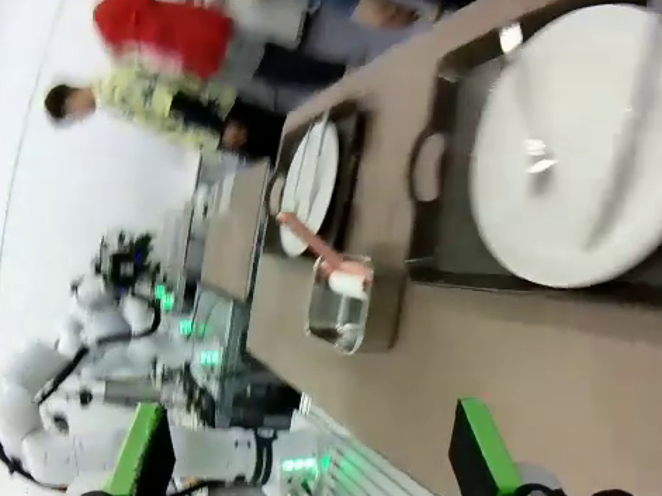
Between the spot at (177, 359) and the spot at (589, 354), which is further from where the shot was taken? Answer: The spot at (177, 359)
What's the 3D distance the spot at (23, 245) to the spot at (375, 277), in inches? Answer: Around 182.7 inches
If I'm looking through this camera, how far away is the spot at (564, 44), in inches? Answer: Around 17.1 inches
